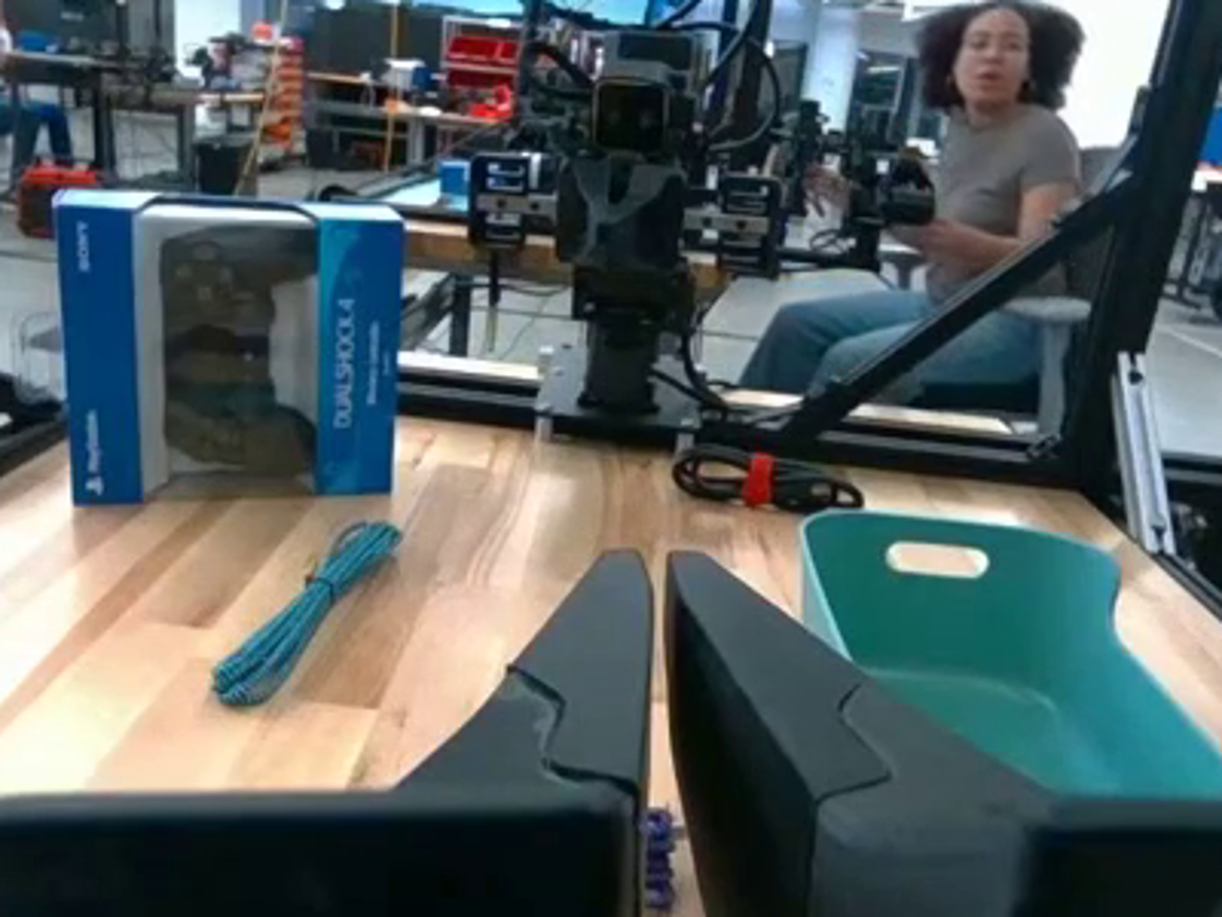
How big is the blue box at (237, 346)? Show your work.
Physical size ~ 17.5 cm
Edge pixels: (65, 346), (398, 346)
Apparent size = 398 - 65 = 333 px
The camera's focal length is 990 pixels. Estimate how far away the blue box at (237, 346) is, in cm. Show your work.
Depth = focal length * physical size / apparent size = 990 * 17.5 / 333 = 52.0 cm
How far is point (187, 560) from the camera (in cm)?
50.0
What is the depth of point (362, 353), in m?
0.572
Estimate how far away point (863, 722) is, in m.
0.069
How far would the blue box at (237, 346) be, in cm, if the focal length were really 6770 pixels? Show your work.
Depth = focal length * physical size / apparent size = 6770 * 17.5 / 333 = 355.8 cm
